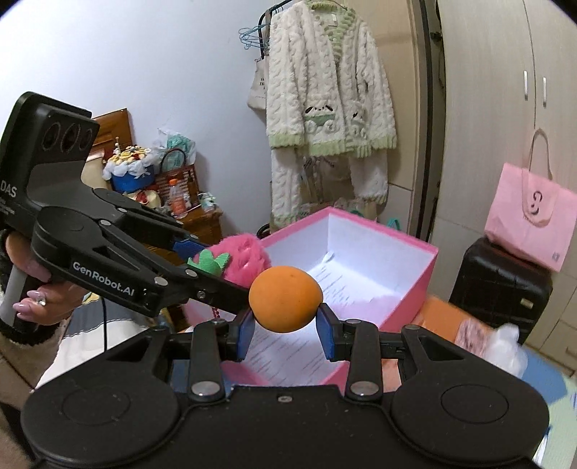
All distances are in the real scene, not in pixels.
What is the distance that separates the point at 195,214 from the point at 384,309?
3.173 feet

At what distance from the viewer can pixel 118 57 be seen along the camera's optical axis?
86.1 centimetres

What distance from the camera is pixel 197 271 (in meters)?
0.145

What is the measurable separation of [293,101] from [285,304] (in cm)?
85.9

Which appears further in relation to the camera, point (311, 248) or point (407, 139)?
point (407, 139)

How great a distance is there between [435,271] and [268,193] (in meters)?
1.078

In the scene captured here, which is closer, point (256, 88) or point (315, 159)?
point (256, 88)

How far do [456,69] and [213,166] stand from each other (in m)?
1.276

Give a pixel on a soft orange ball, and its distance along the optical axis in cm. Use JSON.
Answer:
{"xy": [285, 298], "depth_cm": 13.3}

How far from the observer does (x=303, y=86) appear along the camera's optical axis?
2.645ft

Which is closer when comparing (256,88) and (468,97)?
(468,97)

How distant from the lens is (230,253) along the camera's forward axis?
177 mm

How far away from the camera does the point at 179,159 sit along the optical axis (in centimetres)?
118.4

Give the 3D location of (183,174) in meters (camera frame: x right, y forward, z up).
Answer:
(-0.505, 1.233, 0.383)

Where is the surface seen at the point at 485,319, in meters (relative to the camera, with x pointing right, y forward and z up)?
(0.673, 0.694, -0.227)

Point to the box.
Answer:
[408, 289]

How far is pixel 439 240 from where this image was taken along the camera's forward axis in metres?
0.993

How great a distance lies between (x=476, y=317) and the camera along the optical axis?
723mm

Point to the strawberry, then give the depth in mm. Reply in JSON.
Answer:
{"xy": [242, 262], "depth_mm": 172}

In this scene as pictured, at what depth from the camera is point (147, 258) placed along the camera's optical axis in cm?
12.6
